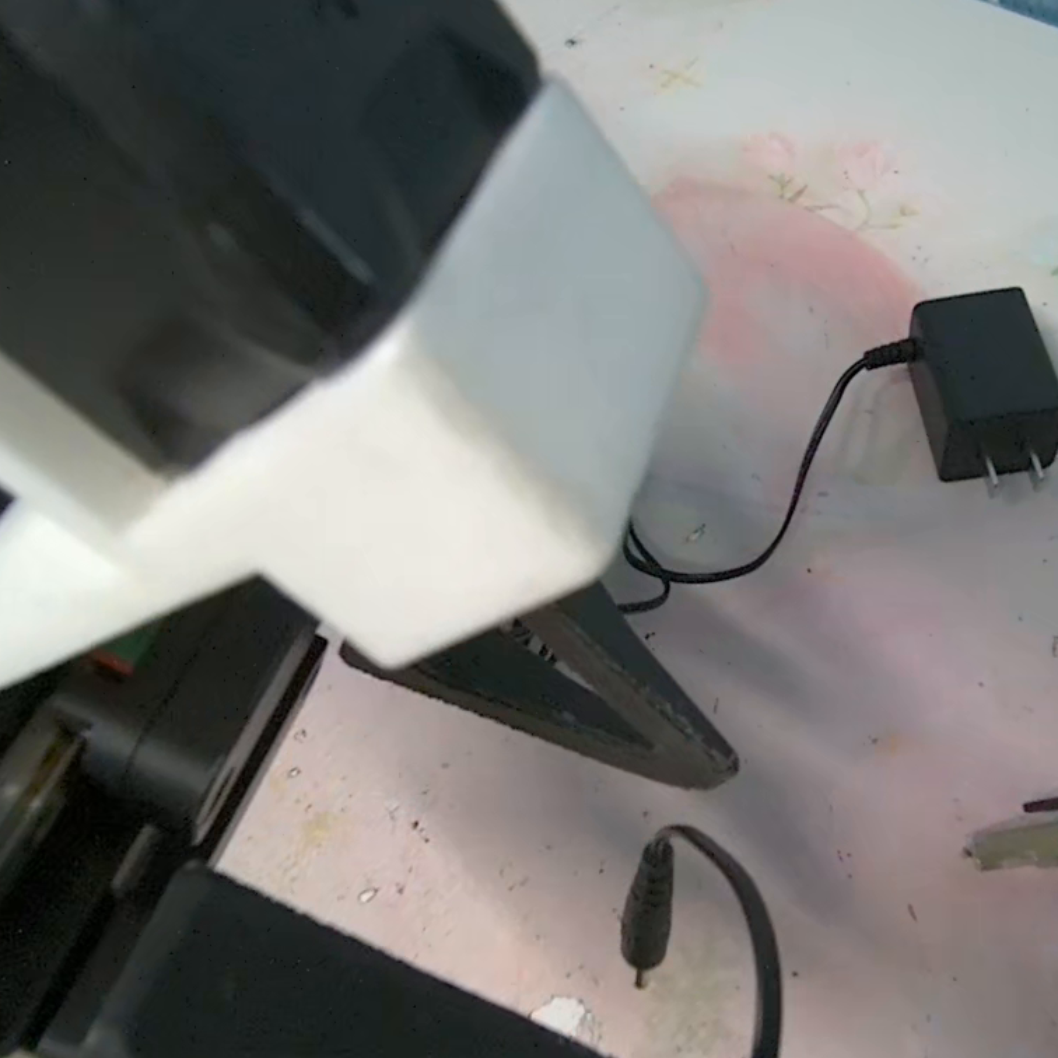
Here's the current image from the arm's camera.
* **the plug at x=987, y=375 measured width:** 3.9 cm
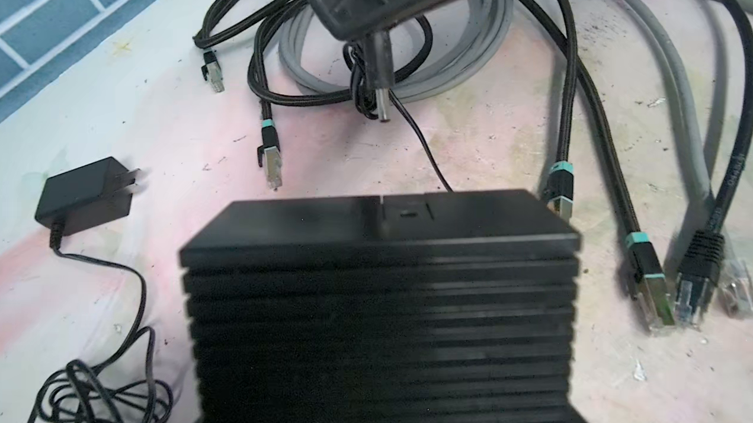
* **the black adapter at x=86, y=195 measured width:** 4.0 cm
